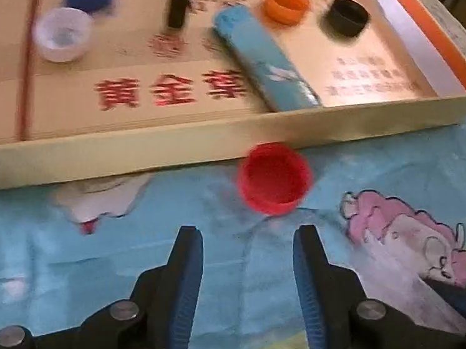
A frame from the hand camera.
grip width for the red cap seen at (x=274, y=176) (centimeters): 3.0
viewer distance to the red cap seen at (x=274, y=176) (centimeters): 16.5
